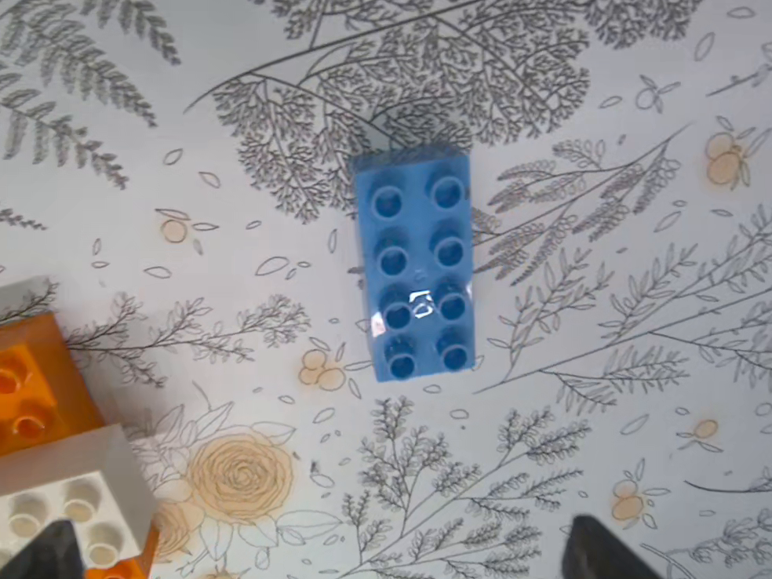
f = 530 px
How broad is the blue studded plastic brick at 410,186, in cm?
2.9cm
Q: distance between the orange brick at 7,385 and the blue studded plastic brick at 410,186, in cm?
12.7cm
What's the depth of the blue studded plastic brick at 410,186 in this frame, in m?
0.142m
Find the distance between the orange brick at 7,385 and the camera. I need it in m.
0.153m
